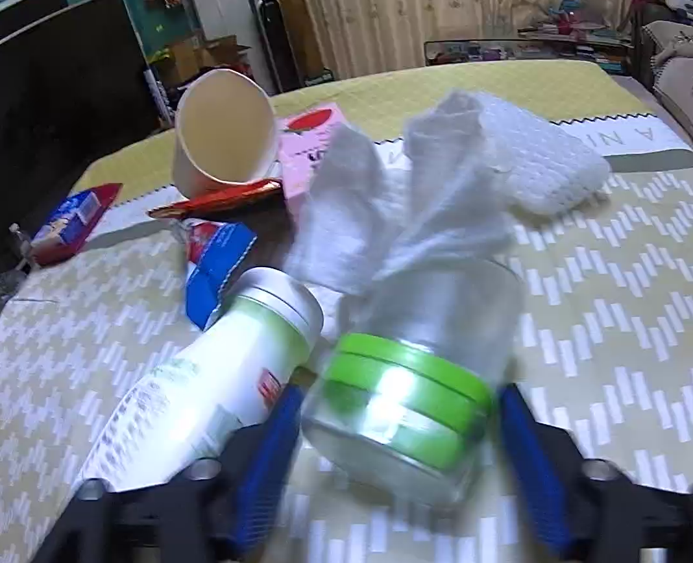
Between the spot at pixel (227, 318) and the spot at pixel (393, 102), the one that comes first in depth is the spot at pixel (227, 318).
Between the spot at pixel (346, 64) and the spot at pixel (502, 489), the one that comes first in depth is the spot at pixel (502, 489).
Between the spot at pixel (509, 427) and the spot at pixel (183, 69), the one that comes first in depth is the spot at pixel (509, 427).
As the crow flies, the spot at pixel (509, 427) to the spot at pixel (183, 69) is 86.3 inches.
The distance from the camera to the spot at pixel (329, 74) is 97.8 inches.
